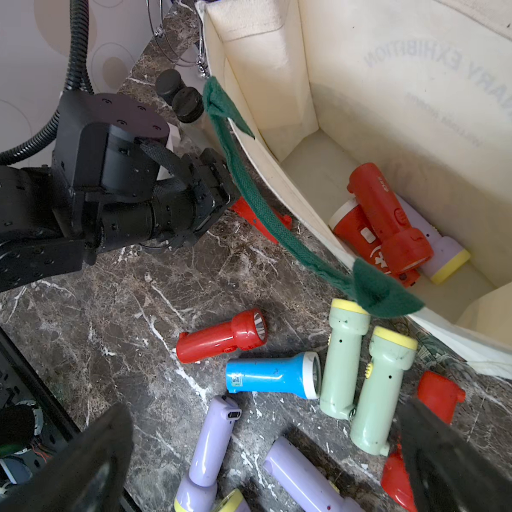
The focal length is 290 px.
Tell me: right or left, which direction moves the gripper away from the blue flashlight near <290, 374>? Return JSON. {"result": "left"}
Need to move the gripper toward the red flashlight near <242, 333> — which way sideways should it go? Return JSON. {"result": "left"}
Alignment check: must the lilac flashlight near <290, 468> move left or right in the picture to be in line with the fixed gripper? Return JSON. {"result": "left"}
